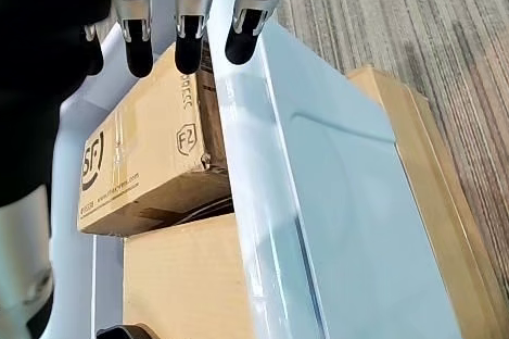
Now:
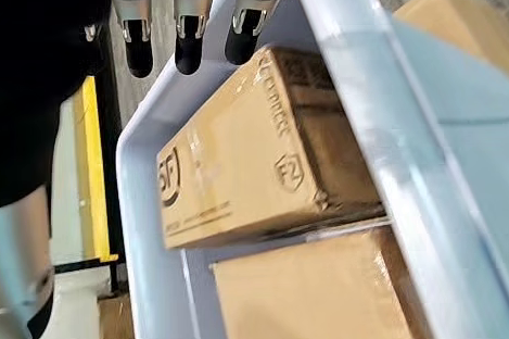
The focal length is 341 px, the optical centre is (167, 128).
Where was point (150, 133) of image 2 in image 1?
[82, 116]
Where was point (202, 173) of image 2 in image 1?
[120, 150]
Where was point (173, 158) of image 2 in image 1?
[98, 141]
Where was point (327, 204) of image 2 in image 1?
[210, 165]
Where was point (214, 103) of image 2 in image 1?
[139, 85]
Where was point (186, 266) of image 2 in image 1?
[97, 251]
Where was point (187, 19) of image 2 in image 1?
on the gripper
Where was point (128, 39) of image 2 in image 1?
on the gripper
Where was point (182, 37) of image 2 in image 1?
on the gripper
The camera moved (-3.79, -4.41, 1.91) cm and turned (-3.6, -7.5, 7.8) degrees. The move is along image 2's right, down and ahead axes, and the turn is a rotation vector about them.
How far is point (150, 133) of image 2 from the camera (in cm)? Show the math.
Same point in image 1: (82, 116)
Lens distortion: small
Without the rotation = (82, 116) rotated by (3.6, 7.5, -7.8) degrees = (126, 103)
Disparity in y = 103 − 133 = -30 px
Pixels from centre = 103 − 128 = -25 px
Depth = (focal length × move down − pixels from centre × move ahead) / disparity = (341 × (-4.41) − (-25) × 1.91) / (-30) = (-1503.81 − (-47.75)) / (-30) = -1456.06 / (-30) = 48.5 cm
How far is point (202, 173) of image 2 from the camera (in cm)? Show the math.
Same point in image 1: (120, 150)
Lens distortion: small
Without the rotation = (120, 150) rotated by (3.6, 7.5, -7.8) degrees = (167, 132)
Disparity in y = 132 − 173 = -41 px
Pixels from centre = 132 − 128 = 4 px
Depth = (focal length × move down − pixels from centre × move ahead) / disparity = (341 × (-4.41) − 4 × 1.91) / (-41) = (-1503.81 − 7.64) / (-41) = -1511.45 / (-41) = 36.9 cm
